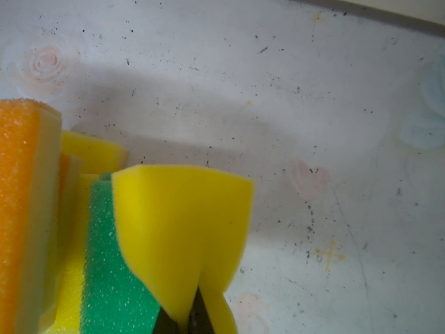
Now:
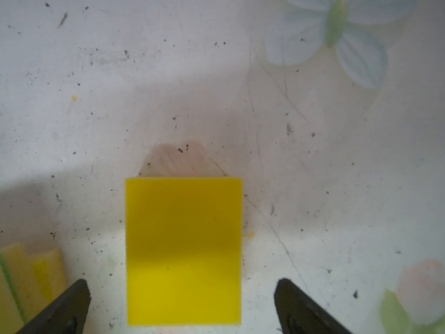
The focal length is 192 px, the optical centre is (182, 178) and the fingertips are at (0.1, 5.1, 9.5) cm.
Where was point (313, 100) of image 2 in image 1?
[424, 179]
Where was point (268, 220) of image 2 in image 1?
[359, 252]
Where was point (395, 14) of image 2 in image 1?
out of view
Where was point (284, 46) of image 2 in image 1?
[415, 133]
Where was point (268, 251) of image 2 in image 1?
[351, 277]
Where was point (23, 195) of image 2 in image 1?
[183, 150]
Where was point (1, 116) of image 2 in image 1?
[193, 92]
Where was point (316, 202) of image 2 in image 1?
[402, 256]
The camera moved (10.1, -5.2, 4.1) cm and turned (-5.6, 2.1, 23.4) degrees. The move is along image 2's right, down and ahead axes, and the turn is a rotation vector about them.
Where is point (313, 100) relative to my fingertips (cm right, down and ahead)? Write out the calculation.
Same point in image 1: (424, 179)
Lens distortion: small
Corrected for the turn = (424, 179) rotated by (5.6, -2.1, -23.4) degrees = (391, 67)
Disparity in x = 391 - 313 = 78 px
Pixels from centre = 391 - 182 = 209 px
Depth = (focal length * move right - pixels from centre * move ahead) / disparity = (192 * 10.1 - 209 * 4.1) / 78 = (1939.2 - 856.9) / 78 = 1082.3 / 78 = 13.9 cm
Right of the camera ≈ 9.5 cm
Down from the camera ≈ -5.2 cm
From the fingertips = (right, down, depth) - fingertips = (9.5, -5.2, 13.9) - (0.1, 5.1, 9.5) = (9.4, -10.3, 4.4) cm
Between the fingers? no
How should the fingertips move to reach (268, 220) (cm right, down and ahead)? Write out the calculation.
Same point in image 1: (359, 252)
Lens distortion: small
Corrected for the turn = (359, 252) rotated by (5.6, -2.1, -23.4) degrees = (355, 159)
Disparity in x = 355 - 268 = 87 px
Pixels from centre = 355 - 182 = 173 px
Depth = (focal length * move right - pixels from centre * move ahead) / disparity = (192 * 10.1 - 173 * 4.1) / 87 = (1939.2 - 709.3) / 87 = 1229.9 / 87 = 14.1 cm
Right of the camera ≈ 6.3 cm
Down from the camera ≈ 2.9 cm
From the fingertips = (right, down, depth) - fingertips = (6.3, 2.9, 14.1) - (0.1, 5.1, 9.5) = (6.2, -2.2, 4.6) cm
Between the fingers? no
